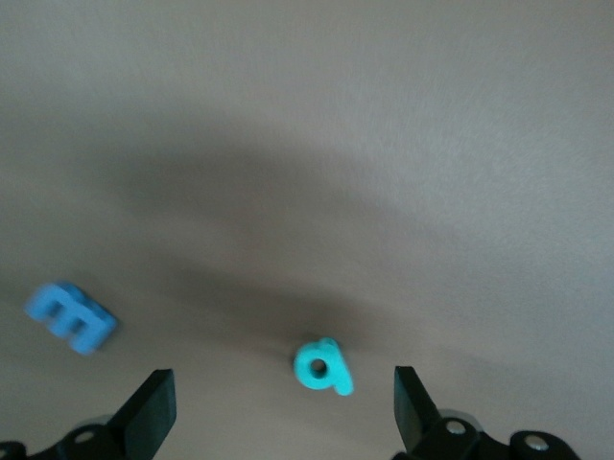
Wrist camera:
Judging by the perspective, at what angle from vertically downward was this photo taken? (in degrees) 11
